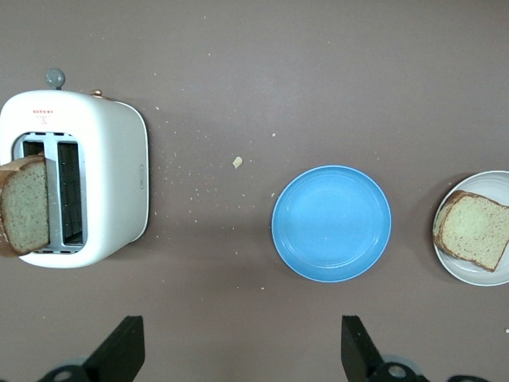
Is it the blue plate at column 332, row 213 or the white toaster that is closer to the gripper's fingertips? white toaster
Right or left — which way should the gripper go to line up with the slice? left
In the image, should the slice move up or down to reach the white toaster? up
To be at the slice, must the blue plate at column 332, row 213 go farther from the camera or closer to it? closer
